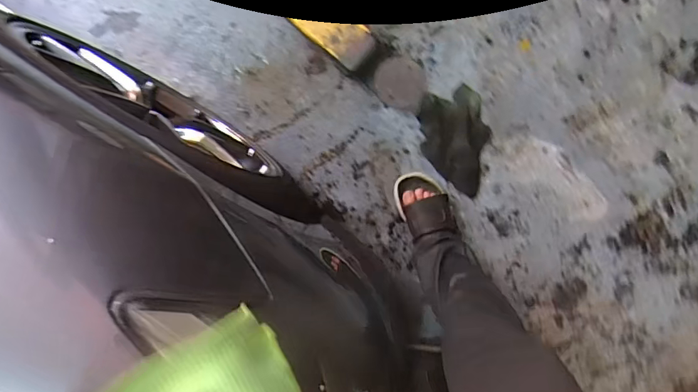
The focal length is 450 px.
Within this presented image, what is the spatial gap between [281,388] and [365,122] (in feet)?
2.460

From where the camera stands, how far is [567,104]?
103.6 cm

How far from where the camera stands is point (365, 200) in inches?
43.24

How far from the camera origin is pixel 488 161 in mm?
1073

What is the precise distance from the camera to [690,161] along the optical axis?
39.91 inches

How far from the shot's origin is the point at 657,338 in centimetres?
104.6

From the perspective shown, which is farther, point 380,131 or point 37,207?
point 380,131

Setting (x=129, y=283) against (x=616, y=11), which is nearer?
(x=129, y=283)

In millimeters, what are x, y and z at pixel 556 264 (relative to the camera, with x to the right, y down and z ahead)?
(485, 161, 1063)

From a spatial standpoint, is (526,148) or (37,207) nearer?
(37,207)

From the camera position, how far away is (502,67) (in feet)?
3.451

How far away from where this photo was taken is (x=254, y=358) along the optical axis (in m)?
0.432

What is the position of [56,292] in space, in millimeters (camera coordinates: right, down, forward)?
(-375, 124, 581)

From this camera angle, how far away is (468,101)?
41.04 inches

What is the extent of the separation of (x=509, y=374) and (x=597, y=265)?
2.128 feet

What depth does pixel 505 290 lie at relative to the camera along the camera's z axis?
107.9 centimetres

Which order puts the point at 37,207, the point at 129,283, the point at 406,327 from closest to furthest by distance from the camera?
the point at 37,207, the point at 129,283, the point at 406,327

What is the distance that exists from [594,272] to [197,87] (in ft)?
3.420

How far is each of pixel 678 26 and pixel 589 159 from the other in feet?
1.123

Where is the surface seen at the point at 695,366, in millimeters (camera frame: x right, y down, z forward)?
(797, 392, 1042)

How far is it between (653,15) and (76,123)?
3.774 ft

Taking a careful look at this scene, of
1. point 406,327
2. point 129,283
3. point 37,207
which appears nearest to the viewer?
point 37,207

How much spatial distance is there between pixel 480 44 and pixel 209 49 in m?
0.645
